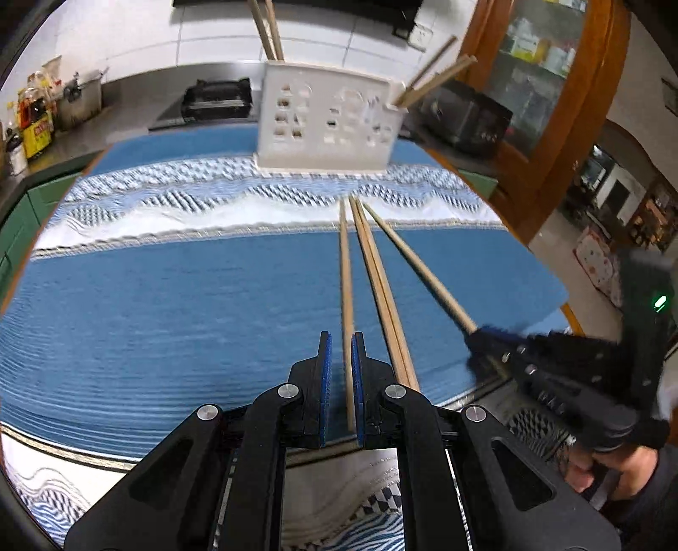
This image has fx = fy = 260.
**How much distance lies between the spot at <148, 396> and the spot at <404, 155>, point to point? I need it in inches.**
21

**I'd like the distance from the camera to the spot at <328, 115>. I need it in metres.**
0.27

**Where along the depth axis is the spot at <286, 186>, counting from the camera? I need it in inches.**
11

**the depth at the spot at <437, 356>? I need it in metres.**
0.19

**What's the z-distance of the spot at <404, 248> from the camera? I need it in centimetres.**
26

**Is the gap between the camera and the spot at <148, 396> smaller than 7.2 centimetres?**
nope

